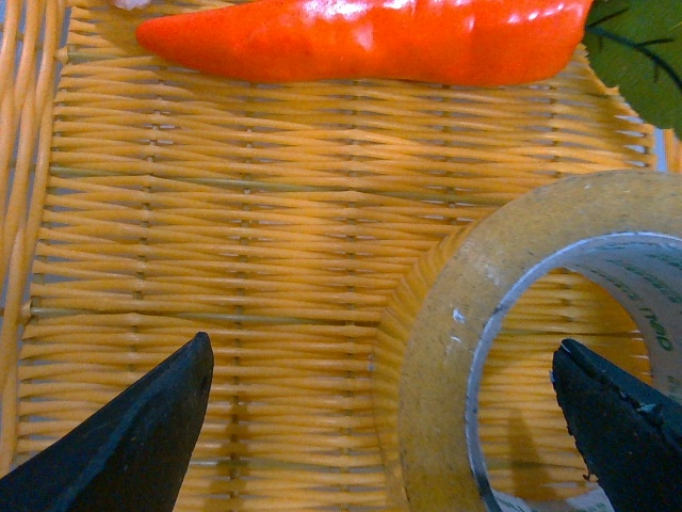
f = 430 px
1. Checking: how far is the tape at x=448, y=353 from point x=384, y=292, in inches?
2.1 in
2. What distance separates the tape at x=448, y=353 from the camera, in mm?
87 mm
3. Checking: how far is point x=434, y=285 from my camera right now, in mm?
88 mm
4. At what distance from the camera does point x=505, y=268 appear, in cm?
8.9 cm
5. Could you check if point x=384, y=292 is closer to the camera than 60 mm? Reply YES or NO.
NO
